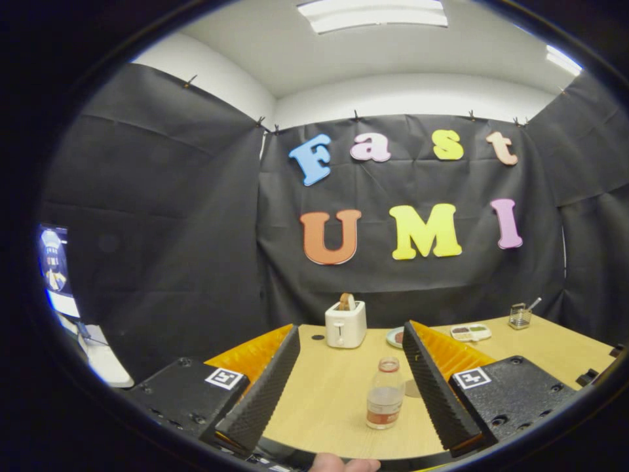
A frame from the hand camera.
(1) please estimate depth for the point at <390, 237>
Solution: 97.9 cm
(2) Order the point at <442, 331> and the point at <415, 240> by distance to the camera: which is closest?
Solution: the point at <442, 331>
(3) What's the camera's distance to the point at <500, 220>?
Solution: 75.6 cm
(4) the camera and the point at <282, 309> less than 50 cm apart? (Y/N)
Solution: N
